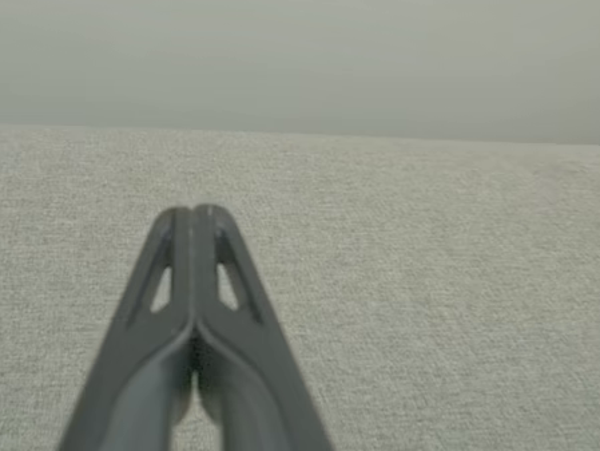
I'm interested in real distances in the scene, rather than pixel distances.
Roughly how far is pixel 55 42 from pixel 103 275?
1.309 ft

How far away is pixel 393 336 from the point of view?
0.311 m

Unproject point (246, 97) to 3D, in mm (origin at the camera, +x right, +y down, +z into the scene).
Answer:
(-56, -136, 686)

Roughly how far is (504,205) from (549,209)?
0.094 ft

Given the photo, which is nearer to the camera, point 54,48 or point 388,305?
point 388,305

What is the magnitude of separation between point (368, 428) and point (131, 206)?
0.554ft

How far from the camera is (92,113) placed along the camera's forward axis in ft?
2.180

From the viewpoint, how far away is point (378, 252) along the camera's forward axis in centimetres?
36.0

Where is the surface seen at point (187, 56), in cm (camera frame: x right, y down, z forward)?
(-11.3, -17.2, 64.6)

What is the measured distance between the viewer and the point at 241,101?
2.253 feet

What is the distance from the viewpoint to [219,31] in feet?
2.081

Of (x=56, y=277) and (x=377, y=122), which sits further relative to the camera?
(x=377, y=122)

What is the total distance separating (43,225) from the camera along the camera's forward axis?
0.321m

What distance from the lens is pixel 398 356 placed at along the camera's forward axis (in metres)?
0.301

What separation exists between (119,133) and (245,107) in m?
0.273

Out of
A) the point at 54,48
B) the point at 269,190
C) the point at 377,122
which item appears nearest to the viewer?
the point at 269,190

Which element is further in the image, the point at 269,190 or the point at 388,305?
the point at 269,190

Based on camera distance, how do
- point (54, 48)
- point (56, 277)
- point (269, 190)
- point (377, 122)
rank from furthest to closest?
1. point (377, 122)
2. point (54, 48)
3. point (269, 190)
4. point (56, 277)

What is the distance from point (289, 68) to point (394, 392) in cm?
45.5

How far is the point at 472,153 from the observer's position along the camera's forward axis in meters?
0.509

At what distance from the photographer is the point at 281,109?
2.301 ft

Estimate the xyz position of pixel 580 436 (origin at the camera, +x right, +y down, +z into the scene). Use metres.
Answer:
(0.110, 0.084, 0.290)

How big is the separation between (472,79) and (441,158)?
0.883 feet
